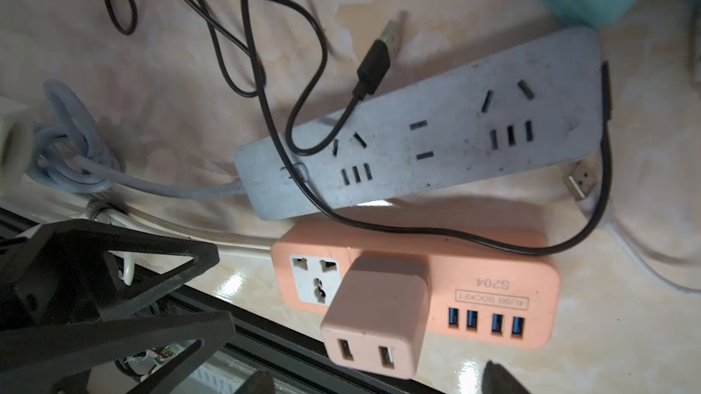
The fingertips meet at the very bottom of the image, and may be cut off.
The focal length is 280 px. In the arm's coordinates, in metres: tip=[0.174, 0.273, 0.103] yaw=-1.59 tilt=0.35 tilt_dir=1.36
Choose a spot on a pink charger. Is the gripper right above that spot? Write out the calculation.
Pink charger: pixel (378, 318)
Where the gripper would land: (393, 350)
Offset right in the picture ≈ -0.008 m
Offset up in the picture ≈ 0.008 m
Picture right, in the arm's axes = (cos(yaw), sin(yaw)) = (cos(-1.59), sin(-1.59)) = (-0.019, -1.000)
Picture up, in the arm's axes = (-sin(yaw), cos(yaw)) = (1.000, -0.019)
Move = offset right × picture right + offset up × picture up = -0.008 × (-0.019, -1.000) + 0.008 × (1.000, -0.019) = (0.008, 0.008) m
Goal = tip + move = (0.174, 0.273) + (0.008, 0.008) = (0.182, 0.281) m
Length of the move = √(0.008² + 0.008²) = 0.011 m
Lined up (within 0.02 m)? 0.011 < 0.02, so yes
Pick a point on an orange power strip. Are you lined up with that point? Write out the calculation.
Orange power strip: pixel (505, 283)
Where the gripper would land: (393, 350)
Offset right in the picture ≈ 0.041 m
Offset up in the picture ≈ 0.008 m
Picture right, in the arm's axes = (cos(yaw), sin(yaw)) = (cos(-1.59), sin(-1.59)) = (-0.019, -1.000)
Picture up, in the arm's axes = (-sin(yaw), cos(yaw)) = (1.000, -0.019)
Move = offset right × picture right + offset up × picture up = 0.041 × (-0.019, -1.000) + 0.008 × (1.000, -0.019) = (0.007, -0.041) m
Goal = tip + move = (0.174, 0.273) + (0.007, -0.041) = (0.181, 0.232) m
Length of the move = √(0.007² + (-0.041)²) = 0.042 m
Lined up (within 0.02 m)? 0.042 ≥ 0.02, so no
